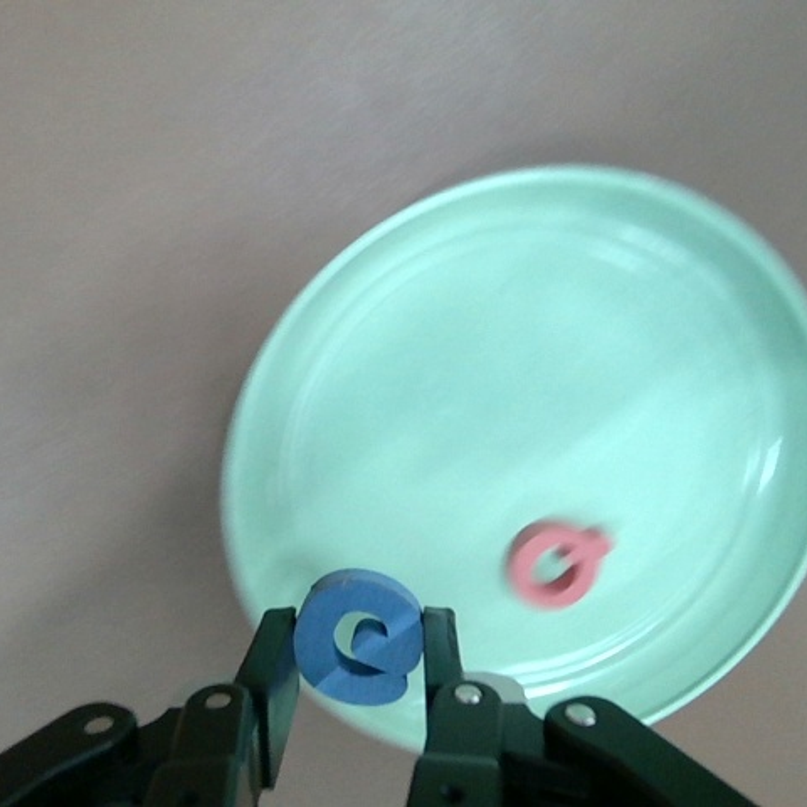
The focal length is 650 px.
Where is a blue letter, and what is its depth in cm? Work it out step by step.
Location: (355, 658)
Edges: (333, 698), (386, 575)
Size in pixels = √((386 - 333)² + (698 - 575)²) = 134 px
True size ≈ 3.2 cm
Distance = focal length · true size / size in pixels = 650 · 3.2 / 134 = 15.5 cm
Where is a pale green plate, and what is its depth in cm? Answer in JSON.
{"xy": [532, 387], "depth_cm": 22.0}
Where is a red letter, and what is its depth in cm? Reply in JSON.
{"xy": [557, 564], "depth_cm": 23.5}
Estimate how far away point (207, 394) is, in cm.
21.2
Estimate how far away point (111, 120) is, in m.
0.188
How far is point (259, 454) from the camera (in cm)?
20.2
